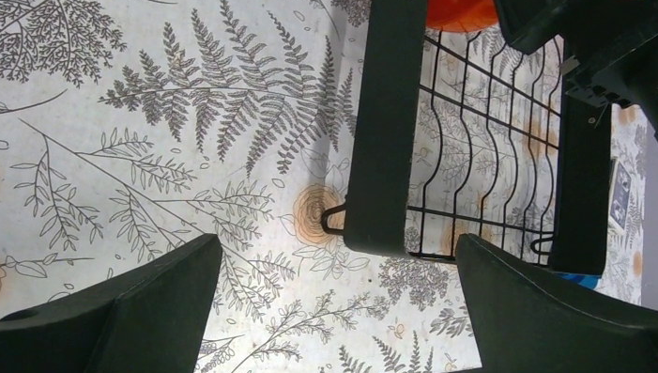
Query: Pixel [652, 196] or pixel [88, 203], which one's closer?
a: pixel [652, 196] b: pixel [88, 203]
Result: b
Query: At what distance from the camera does pixel [403, 24] appear?
a: 23 cm b: 12 cm c: 43 cm d: 81 cm
Result: a
Query: which one closer to camera, pixel [264, 6] or pixel [165, 274]?
a: pixel [165, 274] b: pixel [264, 6]
Result: a
Query: need distance pixel [486, 125] to pixel [652, 196]
a: 18 cm b: 25 cm c: 49 cm d: 35 cm
Result: c
Query: How much distance separates the camera from pixel [486, 125]?
a: 9 cm b: 76 cm c: 38 cm d: 19 cm
Result: c
Query: what depth is pixel [604, 73] at
a: 19 cm b: 4 cm c: 9 cm d: 2 cm
Result: a
Query: Estimate, in the real 3D scene, the distance from pixel [88, 203] to pixel [264, 6].
a: 29 cm b: 4 cm c: 15 cm d: 7 cm
Result: c
